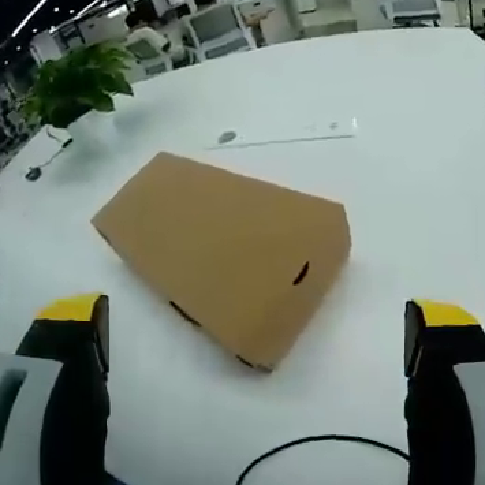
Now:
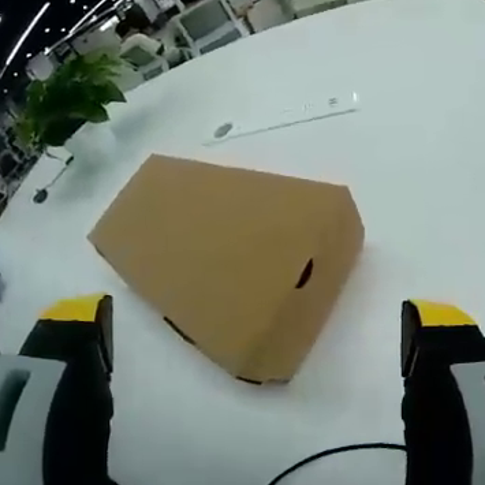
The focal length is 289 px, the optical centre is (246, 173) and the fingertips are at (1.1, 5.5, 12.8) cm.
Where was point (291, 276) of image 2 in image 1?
[289, 274]
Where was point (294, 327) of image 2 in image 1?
[285, 319]
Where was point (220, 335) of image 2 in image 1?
[223, 318]
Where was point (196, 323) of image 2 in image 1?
[200, 306]
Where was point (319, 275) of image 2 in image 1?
[310, 277]
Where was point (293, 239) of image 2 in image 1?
[290, 245]
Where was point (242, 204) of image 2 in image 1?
[248, 208]
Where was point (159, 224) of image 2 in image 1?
[167, 217]
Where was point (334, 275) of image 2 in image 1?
[321, 280]
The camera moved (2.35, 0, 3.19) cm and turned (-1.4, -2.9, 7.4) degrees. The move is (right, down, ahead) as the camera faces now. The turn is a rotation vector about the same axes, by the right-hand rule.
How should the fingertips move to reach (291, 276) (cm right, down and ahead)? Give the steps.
Match in image 1: (289, 274)
Lens distortion: small
Corrected for the turn = (289, 274) rotated by (1.4, 2.9, -7.4) degrees = (316, 260)
Shift in x = 316 - 291 = 25 px
Pixels from centre = 316 - 246 = 70 px
Depth = (focal length × move right - pixels from centre × move ahead) / shift = (289 × 2.35 - 70 × 3.19) / 25 = (679.15 - 223.3) / 25 = 455.85 / 25 = 18.2 cm
Right of the camera ≈ 3.0 cm
Down from the camera ≈ 6.9 cm
Offset = (right, down, depth) - fingertips = (3.0, 6.9, 18.2) - (1.1, 5.5, 12.8) = (1.9, 1.4, 5.4) cm
Would the fingertips close on that exact spot? no
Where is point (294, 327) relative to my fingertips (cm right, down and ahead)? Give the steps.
Match in image 1: (285, 319)
Lens distortion: too large to triangulate
Depth ≈ 17.8 cm
Right of the camera ≈ 3.3 cm
Down from the camera ≈ 10.7 cm
Offset = (right, down, depth) - fingertips = (3.3, 10.7, 17.8) - (1.1, 5.5, 12.8) = (2.2, 5.2, 5.0) cm
Would the fingertips close on that exact spot? no
